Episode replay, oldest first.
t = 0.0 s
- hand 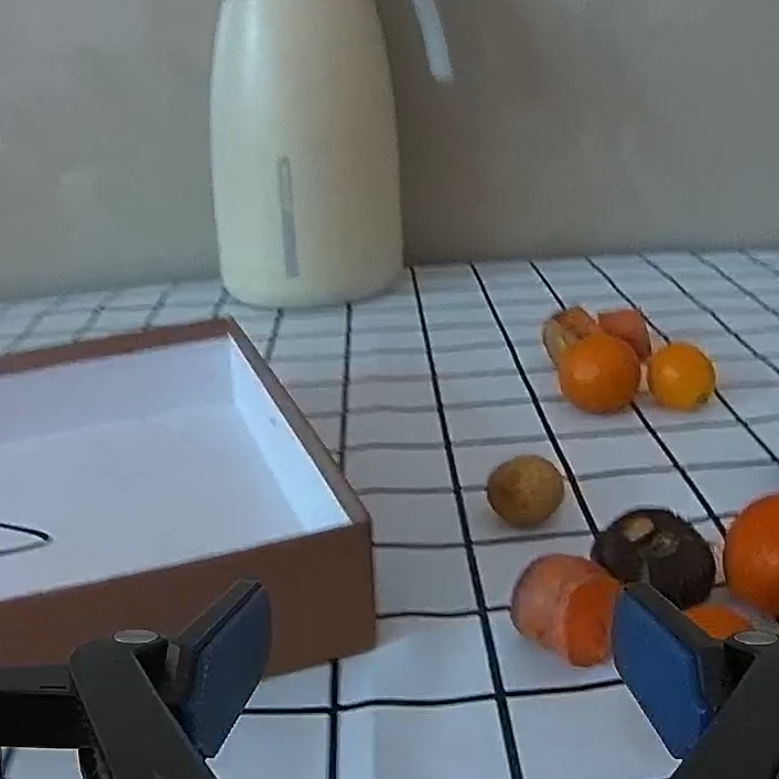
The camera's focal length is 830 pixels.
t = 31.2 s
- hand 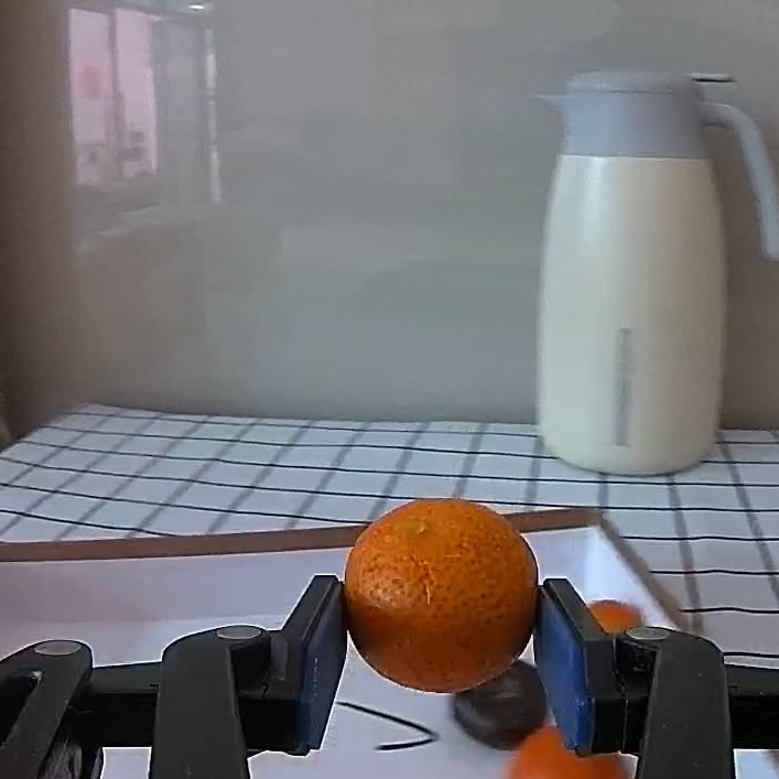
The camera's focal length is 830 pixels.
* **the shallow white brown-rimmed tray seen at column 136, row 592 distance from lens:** 38.4 centimeters
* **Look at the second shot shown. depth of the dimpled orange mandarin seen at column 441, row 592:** 14.0 centimeters
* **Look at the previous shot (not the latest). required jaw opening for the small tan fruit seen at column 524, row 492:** 2.9 centimeters
